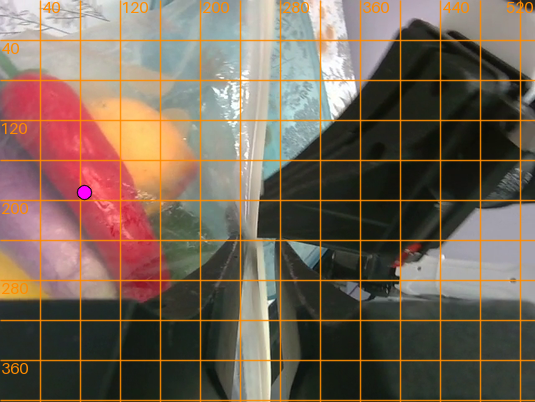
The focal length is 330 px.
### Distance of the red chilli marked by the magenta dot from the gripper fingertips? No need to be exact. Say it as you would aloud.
Eight centimetres.

